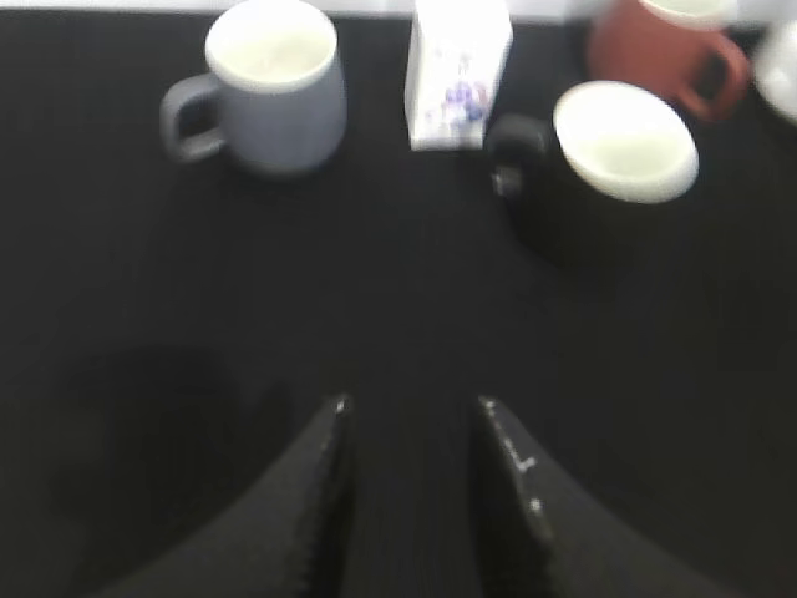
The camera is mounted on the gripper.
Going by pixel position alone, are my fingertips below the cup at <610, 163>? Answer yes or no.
yes

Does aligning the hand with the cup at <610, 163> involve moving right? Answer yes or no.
yes

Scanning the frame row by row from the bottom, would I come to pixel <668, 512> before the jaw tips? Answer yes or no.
yes

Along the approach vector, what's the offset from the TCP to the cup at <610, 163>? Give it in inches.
about 10.4 in

